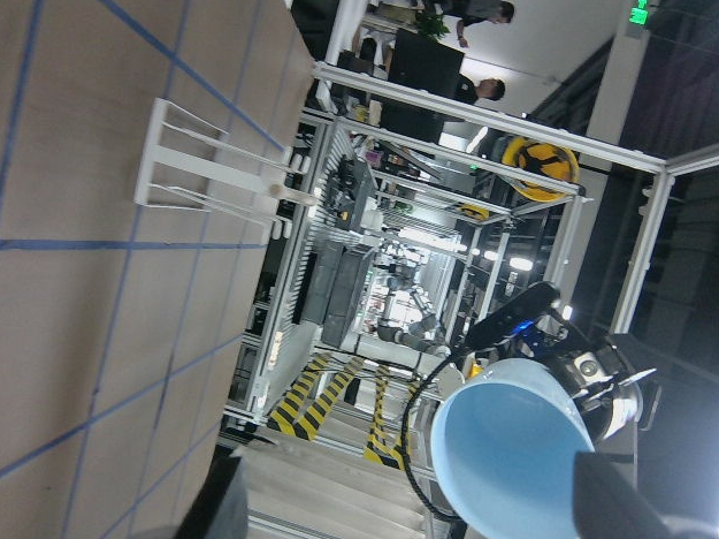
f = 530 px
Prompt: I'd like to know the distance between point <220, 511> and point <154, 522>. Give it in m. Answer in JSON.
Response: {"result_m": 1.166}

Prompt: Is it the case that point <599, 425> is closer to the camera than point <46, 463>? Answer in JSON.
Response: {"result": true}

Prompt: how far apart point <46, 463> and point <8, 371>
Give it in m. Answer in JSON.
Response: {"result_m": 0.180}

Prompt: Depth to point <237, 506>, please. Give it in m. Answer in JSON.
Response: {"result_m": 0.138}

Prompt: How much greater is the camera distance to point <154, 522> than to point <8, 371> in m? Answer in JSON.
Response: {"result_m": 0.597}

Prompt: Need depth of point <220, 511> from the camera. Give it in m. Answer in JSON.
Response: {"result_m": 0.122}

Prompt: Depth reading at point <500, 524> in m? Answer in JSON.
Response: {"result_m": 0.314}

